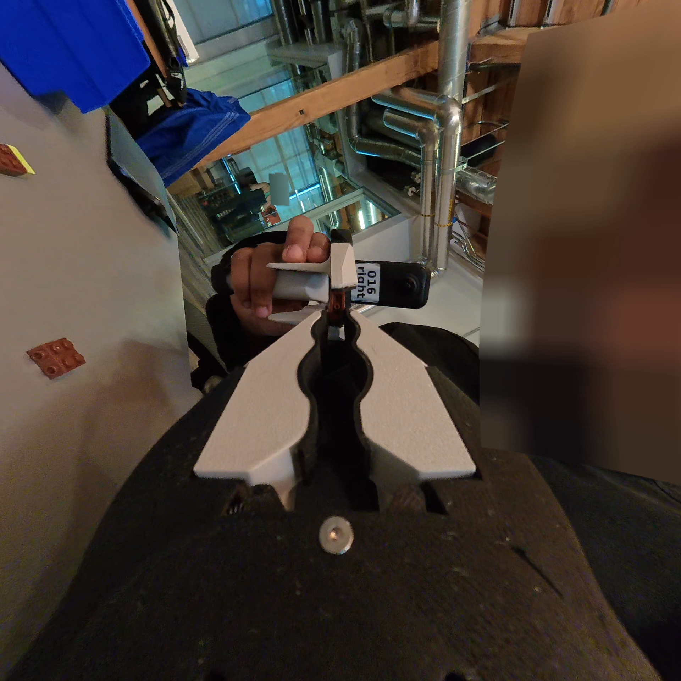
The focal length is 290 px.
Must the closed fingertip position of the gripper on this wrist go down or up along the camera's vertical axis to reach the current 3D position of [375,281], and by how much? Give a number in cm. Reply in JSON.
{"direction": "up", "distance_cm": 4.6}

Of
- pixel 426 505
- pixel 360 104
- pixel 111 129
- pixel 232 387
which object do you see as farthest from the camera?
pixel 360 104

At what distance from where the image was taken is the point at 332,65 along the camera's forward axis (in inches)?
134.00

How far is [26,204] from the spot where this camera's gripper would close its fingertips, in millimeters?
208

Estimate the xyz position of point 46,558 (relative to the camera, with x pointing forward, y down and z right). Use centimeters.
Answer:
(10.2, 7.8, -10.5)

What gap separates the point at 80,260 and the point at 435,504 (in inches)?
10.40

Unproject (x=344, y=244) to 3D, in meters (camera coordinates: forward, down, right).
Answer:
(0.187, -0.063, 0.003)

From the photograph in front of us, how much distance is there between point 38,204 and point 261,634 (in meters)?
0.270

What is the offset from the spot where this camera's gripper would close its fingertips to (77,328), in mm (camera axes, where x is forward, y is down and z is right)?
(15, 7, -155)

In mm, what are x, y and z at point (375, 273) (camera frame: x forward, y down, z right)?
(289, -68, 35)

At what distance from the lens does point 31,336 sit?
13.7 centimetres

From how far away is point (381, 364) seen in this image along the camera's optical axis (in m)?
0.097

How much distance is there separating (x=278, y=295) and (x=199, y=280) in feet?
11.061

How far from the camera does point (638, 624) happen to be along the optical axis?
0.200 meters

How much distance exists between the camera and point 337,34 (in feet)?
11.566

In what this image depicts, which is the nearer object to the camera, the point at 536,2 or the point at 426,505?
the point at 426,505

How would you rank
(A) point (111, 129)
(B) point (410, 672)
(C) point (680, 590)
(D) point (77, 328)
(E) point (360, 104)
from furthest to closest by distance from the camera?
1. (E) point (360, 104)
2. (A) point (111, 129)
3. (C) point (680, 590)
4. (D) point (77, 328)
5. (B) point (410, 672)

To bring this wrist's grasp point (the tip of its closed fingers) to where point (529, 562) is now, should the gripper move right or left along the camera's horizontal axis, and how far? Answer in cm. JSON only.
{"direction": "right", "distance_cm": 3.3}

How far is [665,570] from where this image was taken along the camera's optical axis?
216 millimetres

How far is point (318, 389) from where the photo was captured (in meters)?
0.329

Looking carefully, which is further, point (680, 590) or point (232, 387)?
point (680, 590)

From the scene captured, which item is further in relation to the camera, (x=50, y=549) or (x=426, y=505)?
(x=50, y=549)

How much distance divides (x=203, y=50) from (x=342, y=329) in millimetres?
7361

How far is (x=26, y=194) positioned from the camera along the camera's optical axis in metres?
0.181

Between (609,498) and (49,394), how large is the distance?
40.7 centimetres

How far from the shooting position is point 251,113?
7.587 ft

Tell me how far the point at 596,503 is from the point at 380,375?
0.293 meters
